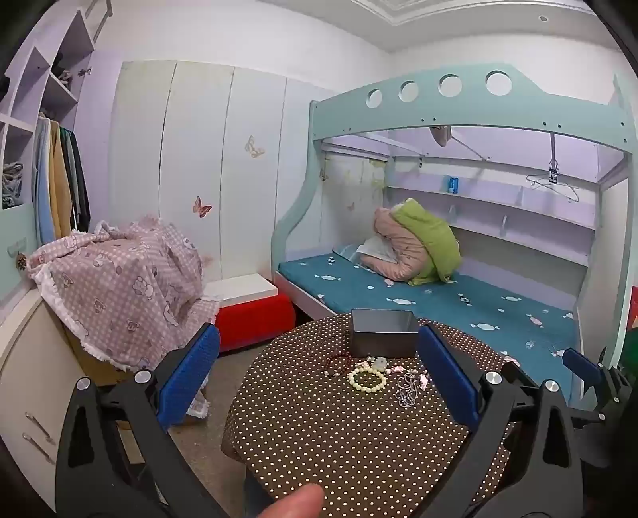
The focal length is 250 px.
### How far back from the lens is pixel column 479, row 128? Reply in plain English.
Roughly 4.6 feet from the viewpoint.

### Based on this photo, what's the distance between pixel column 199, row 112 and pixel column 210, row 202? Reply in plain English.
About 1.9 feet, straight-line.

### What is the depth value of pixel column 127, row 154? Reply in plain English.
I'd estimate 3.2 feet.

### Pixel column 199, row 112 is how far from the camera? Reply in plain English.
It's 3.8 feet away.

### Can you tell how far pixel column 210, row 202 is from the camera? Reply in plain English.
Looks like 4.6 feet.

